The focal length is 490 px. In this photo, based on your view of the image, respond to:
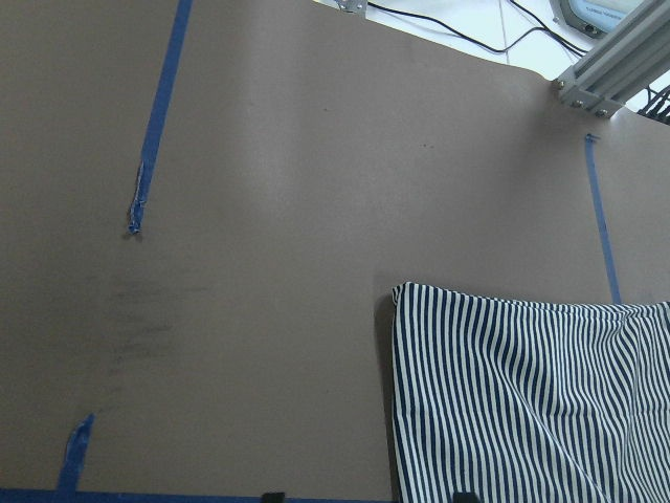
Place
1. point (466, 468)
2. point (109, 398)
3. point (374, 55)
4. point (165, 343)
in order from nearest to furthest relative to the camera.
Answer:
point (109, 398) < point (165, 343) < point (466, 468) < point (374, 55)

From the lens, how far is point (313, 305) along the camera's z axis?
0.33m

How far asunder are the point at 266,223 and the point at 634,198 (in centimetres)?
38.3

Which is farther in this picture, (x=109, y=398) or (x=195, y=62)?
(x=195, y=62)

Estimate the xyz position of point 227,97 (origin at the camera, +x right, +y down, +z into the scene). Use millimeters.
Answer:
(-81, -117, 365)

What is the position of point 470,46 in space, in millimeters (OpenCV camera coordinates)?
(182, -280, 655)

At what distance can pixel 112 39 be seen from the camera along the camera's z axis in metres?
0.35

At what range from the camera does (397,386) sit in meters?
0.33

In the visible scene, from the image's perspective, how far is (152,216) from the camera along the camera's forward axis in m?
0.31

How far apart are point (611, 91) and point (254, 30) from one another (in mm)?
350

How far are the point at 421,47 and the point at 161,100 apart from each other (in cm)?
25.1

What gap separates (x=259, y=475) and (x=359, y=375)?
87 millimetres

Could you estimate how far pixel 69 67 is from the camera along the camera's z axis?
12.96 inches

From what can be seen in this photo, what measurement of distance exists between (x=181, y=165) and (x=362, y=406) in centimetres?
20.1

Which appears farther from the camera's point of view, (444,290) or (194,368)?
(444,290)

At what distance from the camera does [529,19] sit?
729 millimetres

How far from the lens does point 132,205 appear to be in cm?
30.8

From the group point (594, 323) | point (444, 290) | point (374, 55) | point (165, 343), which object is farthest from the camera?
point (374, 55)

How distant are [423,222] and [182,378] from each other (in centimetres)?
21.3

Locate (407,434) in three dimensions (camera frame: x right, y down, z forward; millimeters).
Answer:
(47, 117, 315)

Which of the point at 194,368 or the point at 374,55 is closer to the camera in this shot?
the point at 194,368

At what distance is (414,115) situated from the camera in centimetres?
42.6

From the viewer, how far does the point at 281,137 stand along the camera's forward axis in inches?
14.50
